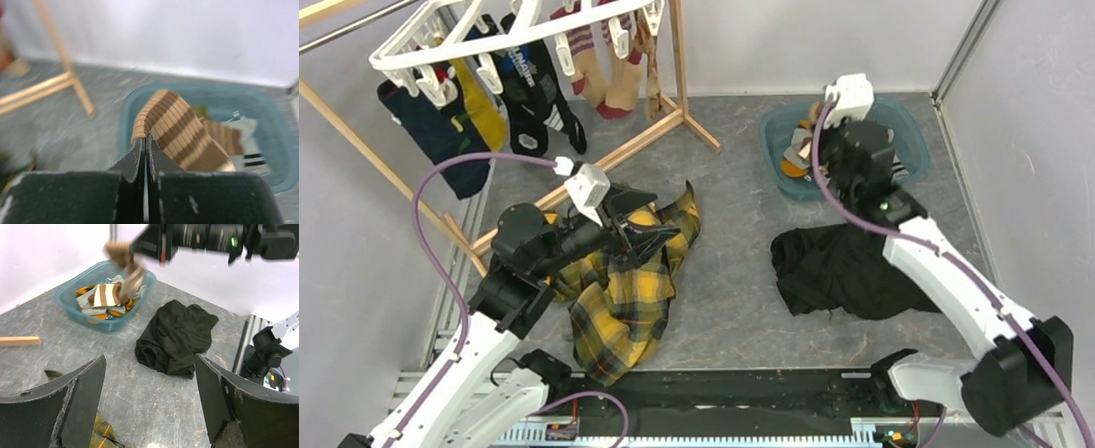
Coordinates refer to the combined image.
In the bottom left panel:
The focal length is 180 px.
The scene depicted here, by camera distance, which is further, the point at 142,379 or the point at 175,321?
the point at 175,321

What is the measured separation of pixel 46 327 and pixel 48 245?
0.30 m

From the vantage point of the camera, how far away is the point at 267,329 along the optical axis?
486 mm

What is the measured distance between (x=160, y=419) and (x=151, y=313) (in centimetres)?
38.3

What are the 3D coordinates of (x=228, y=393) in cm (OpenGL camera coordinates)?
(3.5, -2.6, -8.4)

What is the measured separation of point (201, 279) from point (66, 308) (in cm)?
56.4

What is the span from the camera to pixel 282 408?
49 millimetres

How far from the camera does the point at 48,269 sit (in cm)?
67.1

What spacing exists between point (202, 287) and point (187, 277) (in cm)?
8.2

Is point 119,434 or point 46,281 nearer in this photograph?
point 119,434

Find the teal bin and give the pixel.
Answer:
(75, 310)

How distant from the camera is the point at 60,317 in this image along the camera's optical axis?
60.1 centimetres

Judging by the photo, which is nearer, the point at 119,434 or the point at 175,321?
the point at 119,434

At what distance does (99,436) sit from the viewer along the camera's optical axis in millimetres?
279

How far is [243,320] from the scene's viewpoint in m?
0.75

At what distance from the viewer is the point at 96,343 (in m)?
0.55

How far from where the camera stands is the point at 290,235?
0.26m

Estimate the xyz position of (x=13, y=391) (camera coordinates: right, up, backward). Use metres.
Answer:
(-0.322, -0.128, -0.419)
